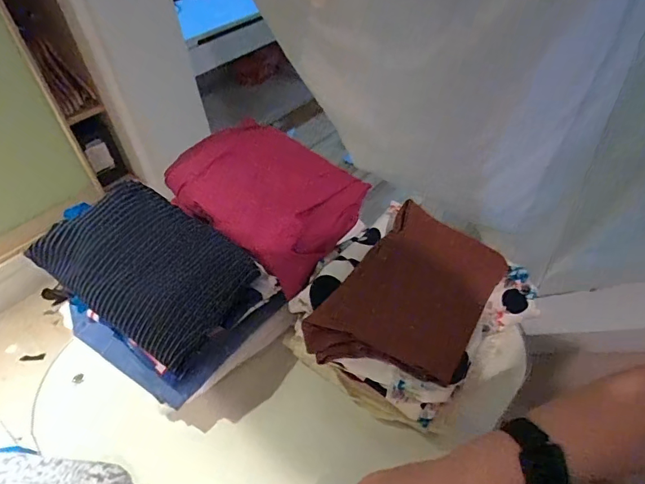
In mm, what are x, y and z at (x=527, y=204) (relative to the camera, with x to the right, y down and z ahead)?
(461, -84, 978)

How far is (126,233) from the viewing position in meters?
0.57

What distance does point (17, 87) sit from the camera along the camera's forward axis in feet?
3.85

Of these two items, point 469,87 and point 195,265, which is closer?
point 195,265

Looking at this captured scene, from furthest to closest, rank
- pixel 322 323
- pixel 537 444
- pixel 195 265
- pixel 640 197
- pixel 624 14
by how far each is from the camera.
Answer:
pixel 640 197 → pixel 624 14 → pixel 195 265 → pixel 322 323 → pixel 537 444

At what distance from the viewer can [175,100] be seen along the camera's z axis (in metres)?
1.41

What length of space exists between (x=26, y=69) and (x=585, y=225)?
137.3 cm

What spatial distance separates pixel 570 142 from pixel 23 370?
1.45 meters

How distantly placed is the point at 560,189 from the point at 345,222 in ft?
1.91

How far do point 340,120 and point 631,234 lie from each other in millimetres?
642

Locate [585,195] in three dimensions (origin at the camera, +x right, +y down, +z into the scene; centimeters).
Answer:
(54.4, -9.6, 89.1)

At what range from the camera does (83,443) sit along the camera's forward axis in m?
0.59

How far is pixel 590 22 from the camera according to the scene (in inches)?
24.26

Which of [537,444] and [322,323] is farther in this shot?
[322,323]

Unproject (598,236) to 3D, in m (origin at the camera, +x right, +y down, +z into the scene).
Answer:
(0.590, -0.011, 0.920)

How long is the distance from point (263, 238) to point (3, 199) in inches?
41.89

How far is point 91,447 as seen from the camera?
1.917ft

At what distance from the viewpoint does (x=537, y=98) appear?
0.77 metres

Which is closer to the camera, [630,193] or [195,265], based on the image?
[195,265]

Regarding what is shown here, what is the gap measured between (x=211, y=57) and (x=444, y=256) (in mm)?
1279

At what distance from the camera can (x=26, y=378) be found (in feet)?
4.10

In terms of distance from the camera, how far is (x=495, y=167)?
927 millimetres

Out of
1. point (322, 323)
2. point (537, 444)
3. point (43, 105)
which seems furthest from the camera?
point (43, 105)
